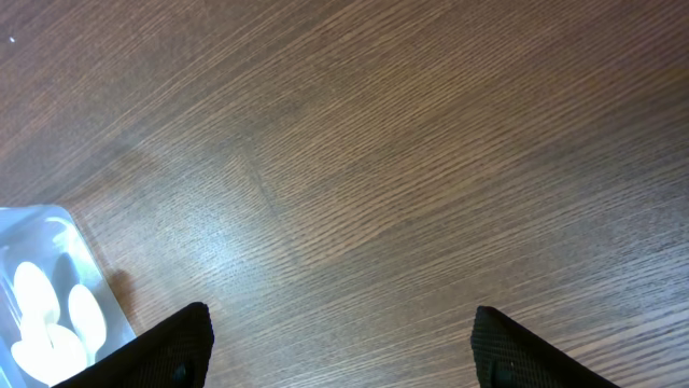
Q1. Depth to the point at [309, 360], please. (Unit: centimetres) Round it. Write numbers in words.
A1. Twenty-six centimetres

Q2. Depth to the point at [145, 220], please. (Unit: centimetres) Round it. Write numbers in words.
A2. Twenty-eight centimetres

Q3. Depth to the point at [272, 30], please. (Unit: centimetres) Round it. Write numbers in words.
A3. Twenty-four centimetres

